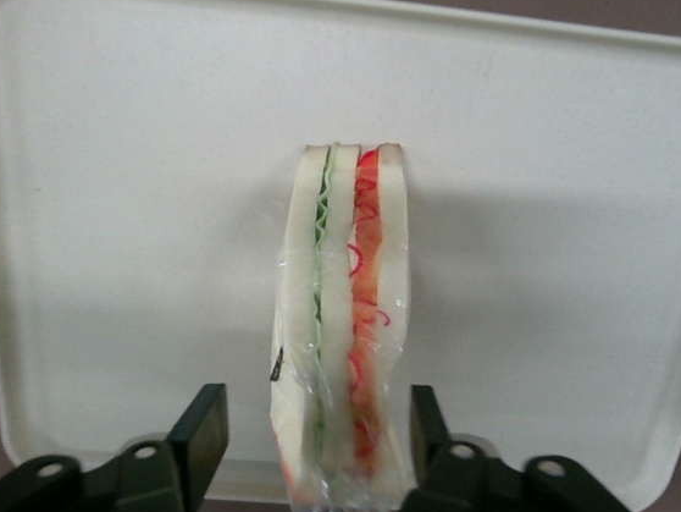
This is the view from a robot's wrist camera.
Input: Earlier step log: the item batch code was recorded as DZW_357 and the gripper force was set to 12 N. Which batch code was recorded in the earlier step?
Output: DZW_357
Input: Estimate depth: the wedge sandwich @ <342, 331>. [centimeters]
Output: 16.2 cm
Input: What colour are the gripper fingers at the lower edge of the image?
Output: Black
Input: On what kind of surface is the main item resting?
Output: It is resting on a plain, off-white tray with raised edges.
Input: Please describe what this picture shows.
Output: The picture shows a plastic-wrapped sandwich with green and red fillings lying on a pale tray, with two dark gripper fingers visible at the bottom.
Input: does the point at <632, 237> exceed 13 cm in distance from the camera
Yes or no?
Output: yes
